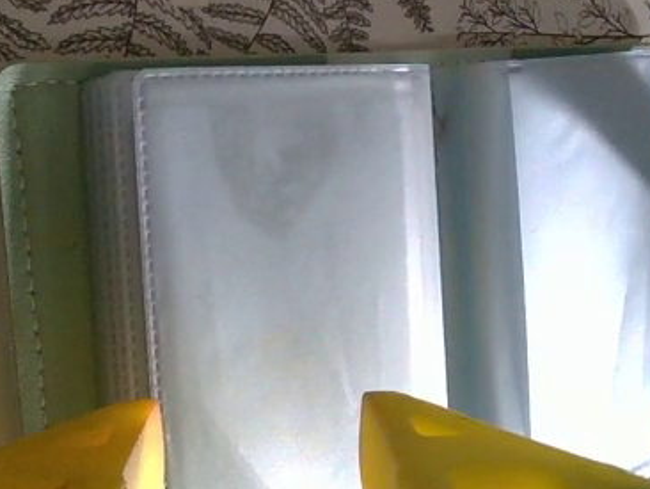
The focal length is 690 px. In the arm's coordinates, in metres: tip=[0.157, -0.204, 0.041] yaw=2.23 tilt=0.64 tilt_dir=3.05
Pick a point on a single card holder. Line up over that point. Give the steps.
Single card holder: pixel (279, 246)
Where the gripper would land: (223, 403)
Error right in the picture ≈ 0.011 m
Error up in the picture ≈ 0.023 m
Picture right, in the arm's axes = (cos(yaw), sin(yaw)) = (cos(2.23), sin(2.23)) = (-0.612, 0.790)
Picture up, in the arm's axes = (-sin(yaw), cos(yaw)) = (-0.790, -0.612)
Move = error right · picture right + error up · picture up = 0.011 · (-0.612, 0.790) + 0.023 · (-0.790, -0.612) = (-0.025, -0.005) m
Target = tip + move = (0.157, -0.204) + (-0.025, -0.005) = (0.132, -0.209) m
Distance to move = √((-0.025)² + (-0.005)²) = 0.025 m
Already lined up (within 0.02 m)? 0.025 ≥ 0.02, so no
